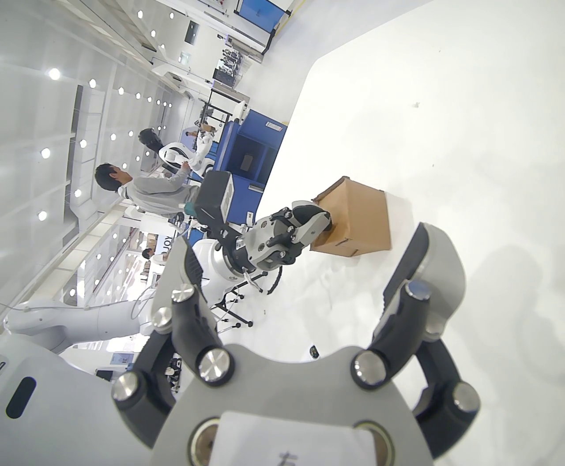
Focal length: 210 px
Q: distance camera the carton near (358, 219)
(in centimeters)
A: approx. 26.9 cm
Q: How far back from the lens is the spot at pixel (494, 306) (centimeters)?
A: approx. 17.9 cm
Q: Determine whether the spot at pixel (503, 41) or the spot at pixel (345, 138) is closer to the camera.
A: the spot at pixel (503, 41)
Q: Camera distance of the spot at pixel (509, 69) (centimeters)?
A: approx. 20.6 cm
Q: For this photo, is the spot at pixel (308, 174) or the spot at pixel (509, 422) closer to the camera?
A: the spot at pixel (509, 422)
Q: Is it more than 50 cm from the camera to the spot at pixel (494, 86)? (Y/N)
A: N
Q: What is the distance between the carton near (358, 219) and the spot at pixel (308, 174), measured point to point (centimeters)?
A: approx. 28.4 cm
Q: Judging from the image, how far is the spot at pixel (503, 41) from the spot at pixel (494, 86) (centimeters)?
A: approx. 5.7 cm
